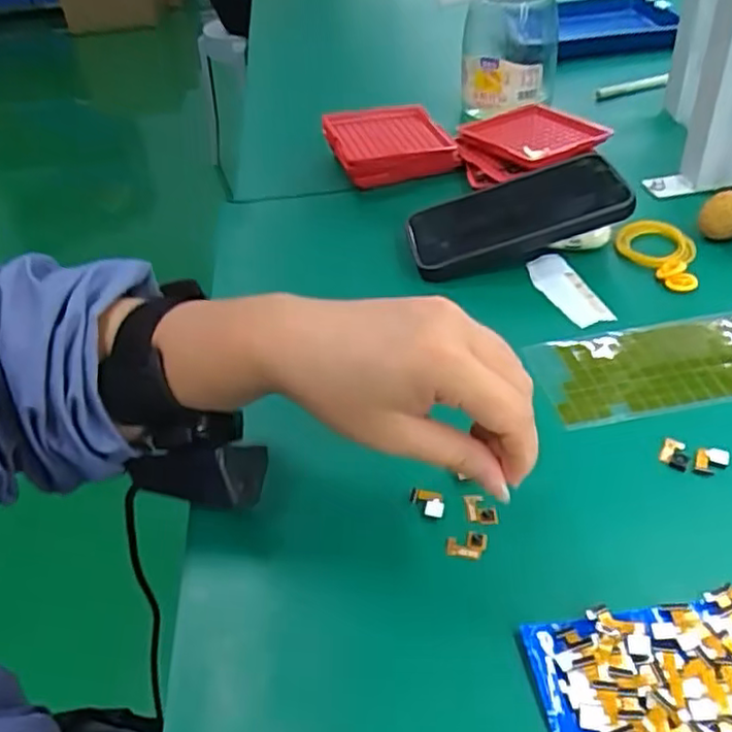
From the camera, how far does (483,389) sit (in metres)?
0.256

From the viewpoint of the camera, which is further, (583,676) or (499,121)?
(499,121)

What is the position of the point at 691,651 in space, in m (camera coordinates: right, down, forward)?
(0.134, 0.118, 0.284)

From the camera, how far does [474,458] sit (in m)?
0.282

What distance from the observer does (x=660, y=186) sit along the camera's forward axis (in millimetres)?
559

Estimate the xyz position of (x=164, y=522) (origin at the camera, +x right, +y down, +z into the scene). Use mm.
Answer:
(-135, 105, 458)

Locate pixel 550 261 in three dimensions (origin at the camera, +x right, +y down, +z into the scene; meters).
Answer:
(0.135, -0.077, 0.499)

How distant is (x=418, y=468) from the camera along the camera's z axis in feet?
1.165

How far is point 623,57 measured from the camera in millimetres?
822

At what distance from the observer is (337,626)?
1.031 ft

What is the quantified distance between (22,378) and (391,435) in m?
0.172

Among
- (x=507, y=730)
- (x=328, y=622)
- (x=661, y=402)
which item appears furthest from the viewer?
(x=661, y=402)

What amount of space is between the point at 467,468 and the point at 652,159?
475mm

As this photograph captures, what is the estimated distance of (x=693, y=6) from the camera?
577mm

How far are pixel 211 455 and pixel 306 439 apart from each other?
2.74 inches

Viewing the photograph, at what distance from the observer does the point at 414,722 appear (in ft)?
0.919

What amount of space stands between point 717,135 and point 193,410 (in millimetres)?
456

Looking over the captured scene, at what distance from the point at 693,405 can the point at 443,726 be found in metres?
0.228

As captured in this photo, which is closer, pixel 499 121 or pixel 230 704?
pixel 230 704

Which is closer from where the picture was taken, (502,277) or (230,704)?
(230,704)

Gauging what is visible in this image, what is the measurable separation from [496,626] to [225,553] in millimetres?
135

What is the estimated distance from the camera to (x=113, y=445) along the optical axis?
0.324 meters

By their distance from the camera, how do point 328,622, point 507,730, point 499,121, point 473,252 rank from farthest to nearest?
point 499,121
point 473,252
point 328,622
point 507,730
